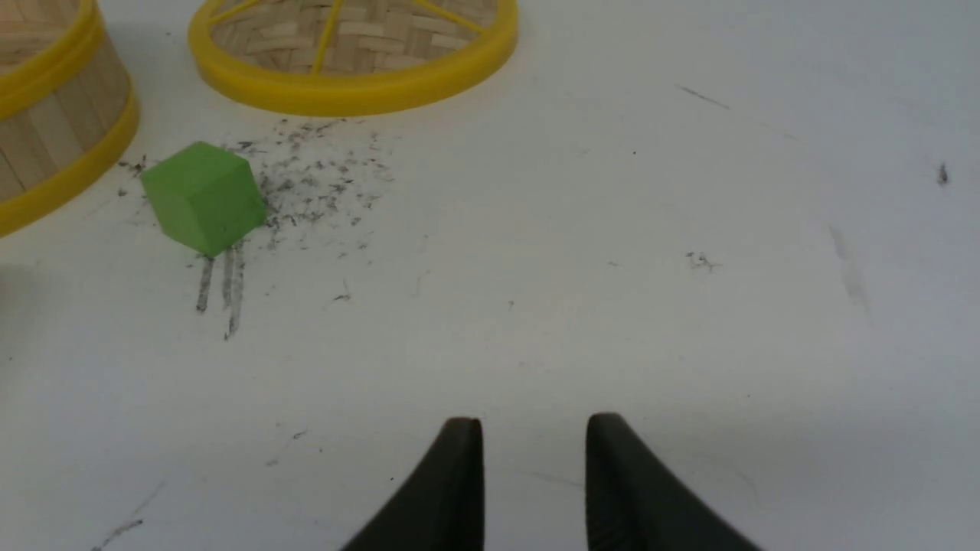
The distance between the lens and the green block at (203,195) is 27.7 centimetres.
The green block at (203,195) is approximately 4.4 centimetres in width.
